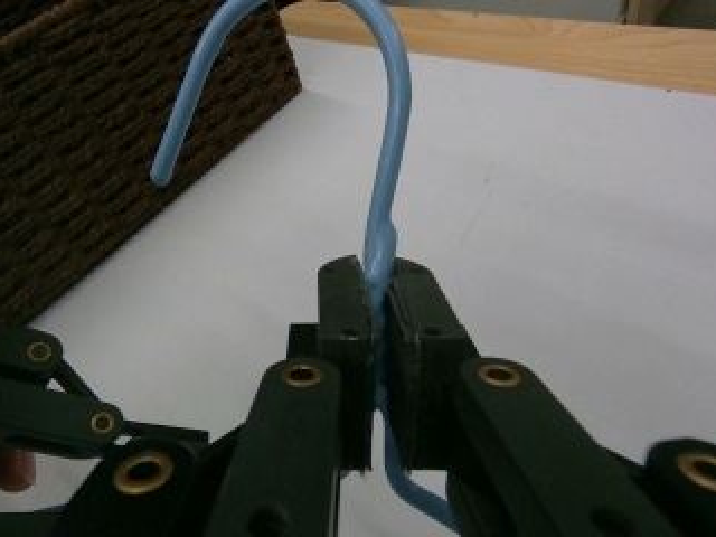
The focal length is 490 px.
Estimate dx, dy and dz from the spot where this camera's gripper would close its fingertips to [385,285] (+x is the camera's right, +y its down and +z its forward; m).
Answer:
(0.004, -0.003, -0.015)

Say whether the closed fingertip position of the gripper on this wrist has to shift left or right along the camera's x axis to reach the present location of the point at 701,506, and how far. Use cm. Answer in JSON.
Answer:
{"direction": "right", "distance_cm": 3.2}

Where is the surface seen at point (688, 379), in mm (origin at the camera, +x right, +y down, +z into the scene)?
(111, 38, 171)

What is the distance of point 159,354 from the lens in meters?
0.233

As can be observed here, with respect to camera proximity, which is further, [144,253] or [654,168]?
[144,253]

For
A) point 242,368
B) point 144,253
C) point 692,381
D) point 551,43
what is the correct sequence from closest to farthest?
point 692,381, point 242,368, point 144,253, point 551,43

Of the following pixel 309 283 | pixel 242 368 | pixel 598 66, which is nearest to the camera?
pixel 242 368

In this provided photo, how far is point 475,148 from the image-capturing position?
0.271 m

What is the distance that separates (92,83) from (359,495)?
23.9 centimetres

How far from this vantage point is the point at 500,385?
0.069 meters

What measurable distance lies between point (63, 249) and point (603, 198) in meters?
0.283

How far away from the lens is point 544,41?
351 millimetres

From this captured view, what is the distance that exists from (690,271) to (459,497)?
0.170m

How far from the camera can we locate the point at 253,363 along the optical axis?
0.712 feet

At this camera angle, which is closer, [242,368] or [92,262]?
[242,368]

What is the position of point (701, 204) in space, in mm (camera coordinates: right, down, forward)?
(145, -27, 213)

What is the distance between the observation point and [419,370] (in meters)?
0.076

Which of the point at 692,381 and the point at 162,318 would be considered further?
the point at 162,318

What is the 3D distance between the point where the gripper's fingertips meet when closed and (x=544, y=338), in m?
0.108

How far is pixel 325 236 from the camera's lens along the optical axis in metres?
0.257

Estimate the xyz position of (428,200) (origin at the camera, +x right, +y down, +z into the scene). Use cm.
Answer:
(3.6, -3.5, 25.5)

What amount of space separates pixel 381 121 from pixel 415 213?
87 millimetres

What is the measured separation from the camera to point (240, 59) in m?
0.309

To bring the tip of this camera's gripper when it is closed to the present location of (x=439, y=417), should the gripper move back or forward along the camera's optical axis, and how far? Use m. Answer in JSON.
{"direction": "back", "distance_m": 0.035}

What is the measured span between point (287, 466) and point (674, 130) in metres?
0.264

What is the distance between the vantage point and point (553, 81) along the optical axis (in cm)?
29.1

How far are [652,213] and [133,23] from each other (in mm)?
272
